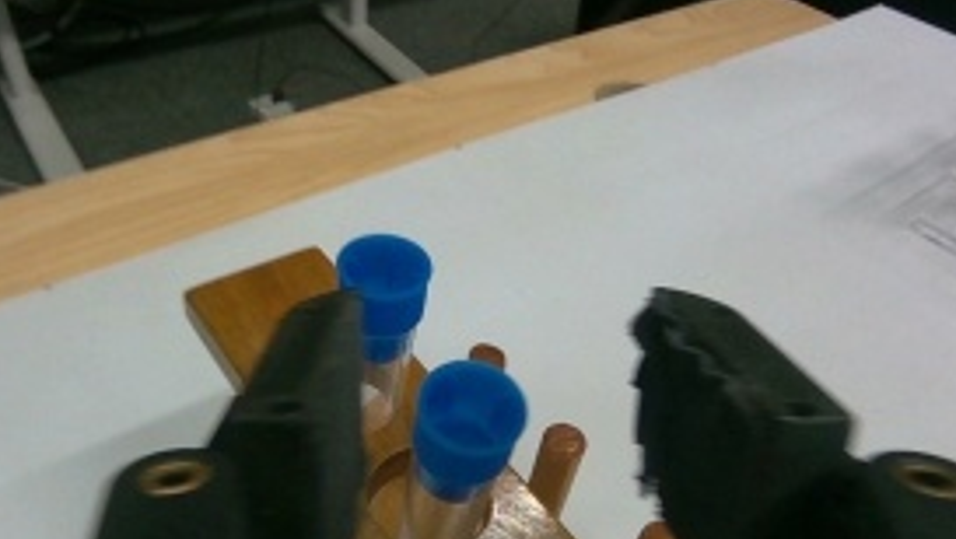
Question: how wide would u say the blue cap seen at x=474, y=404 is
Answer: 15 mm.

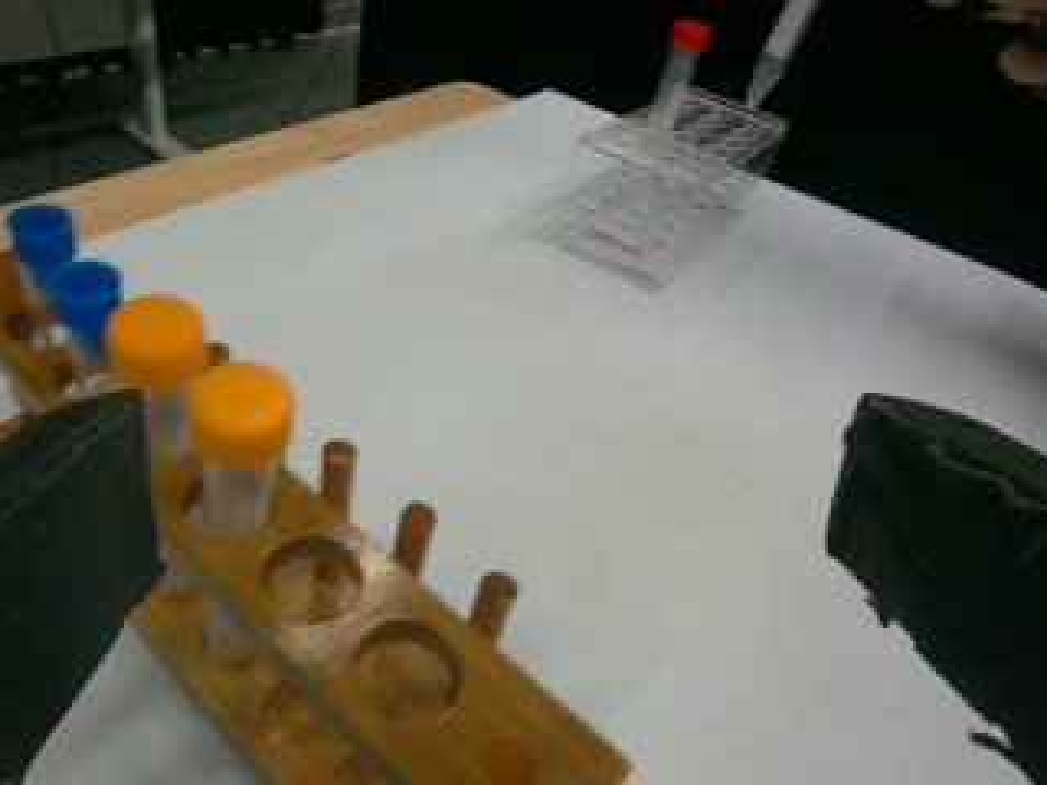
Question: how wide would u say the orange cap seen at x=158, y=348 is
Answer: 20 mm.

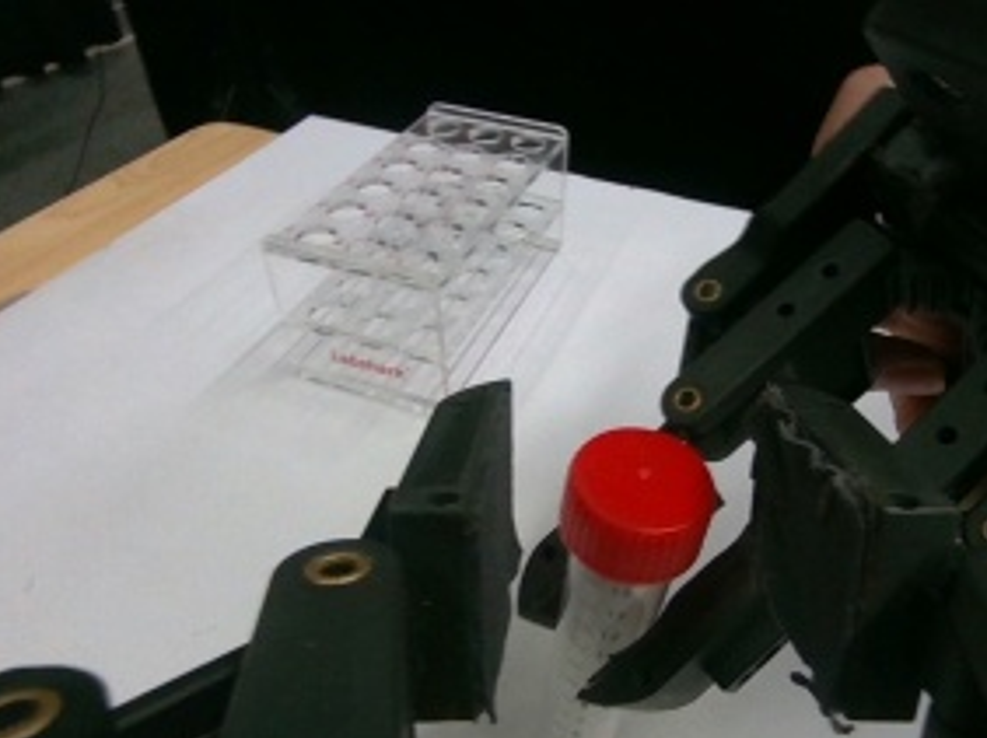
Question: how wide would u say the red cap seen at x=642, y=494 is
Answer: 21 mm.

